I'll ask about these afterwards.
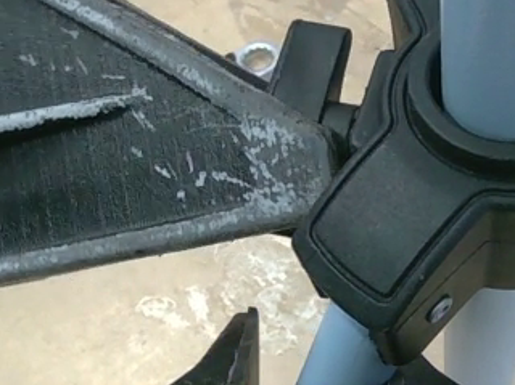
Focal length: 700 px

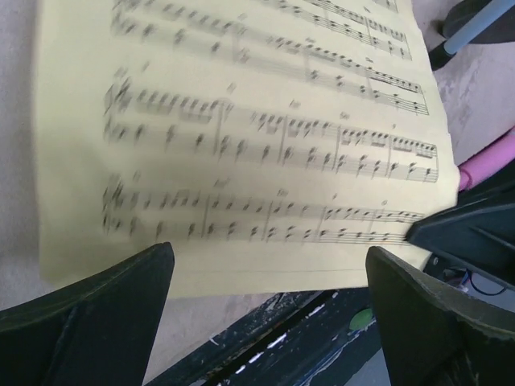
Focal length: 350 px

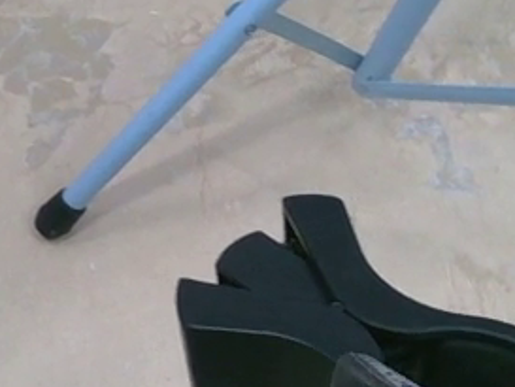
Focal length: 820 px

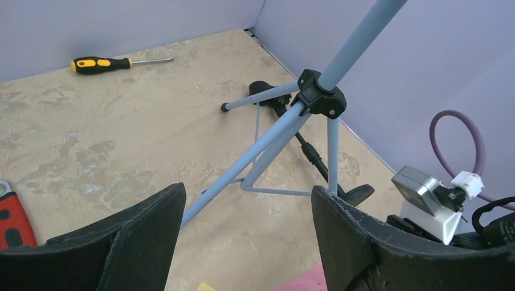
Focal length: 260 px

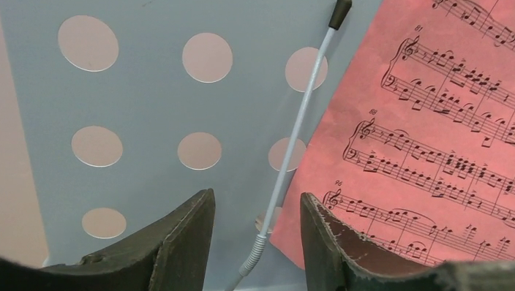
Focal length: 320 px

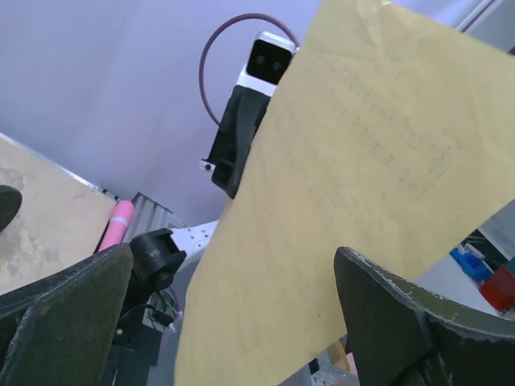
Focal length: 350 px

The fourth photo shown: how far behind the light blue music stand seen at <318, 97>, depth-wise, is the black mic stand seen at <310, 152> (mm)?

275 mm

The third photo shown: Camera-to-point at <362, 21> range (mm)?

557 mm

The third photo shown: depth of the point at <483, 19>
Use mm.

585 mm

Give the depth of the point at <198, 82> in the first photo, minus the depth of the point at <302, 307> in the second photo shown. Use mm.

-194 mm

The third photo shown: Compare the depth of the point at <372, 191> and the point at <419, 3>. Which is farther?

the point at <372, 191>

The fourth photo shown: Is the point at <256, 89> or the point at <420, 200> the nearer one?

the point at <420, 200>

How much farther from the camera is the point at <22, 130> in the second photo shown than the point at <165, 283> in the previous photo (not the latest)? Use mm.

77 mm

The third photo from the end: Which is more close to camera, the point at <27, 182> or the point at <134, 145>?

the point at <27, 182>

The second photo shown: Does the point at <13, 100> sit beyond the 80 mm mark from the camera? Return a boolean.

true

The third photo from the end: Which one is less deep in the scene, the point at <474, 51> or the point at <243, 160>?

the point at <243, 160>

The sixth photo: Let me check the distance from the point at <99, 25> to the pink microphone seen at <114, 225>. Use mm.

383 mm

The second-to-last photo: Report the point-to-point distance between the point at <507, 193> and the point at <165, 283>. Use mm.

190 mm

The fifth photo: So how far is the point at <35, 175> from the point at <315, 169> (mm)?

128 mm

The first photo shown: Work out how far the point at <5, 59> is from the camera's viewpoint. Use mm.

112 mm

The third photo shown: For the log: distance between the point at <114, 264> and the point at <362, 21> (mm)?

245 mm

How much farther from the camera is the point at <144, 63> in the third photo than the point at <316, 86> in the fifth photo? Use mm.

355 mm

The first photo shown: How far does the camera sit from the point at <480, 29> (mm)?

78 mm

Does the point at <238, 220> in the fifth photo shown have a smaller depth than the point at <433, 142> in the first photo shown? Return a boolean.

false

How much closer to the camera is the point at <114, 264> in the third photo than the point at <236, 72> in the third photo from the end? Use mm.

237 mm

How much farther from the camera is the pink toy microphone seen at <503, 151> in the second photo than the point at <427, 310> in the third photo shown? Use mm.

258 mm

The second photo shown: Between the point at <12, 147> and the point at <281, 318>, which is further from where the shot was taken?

the point at <281, 318>

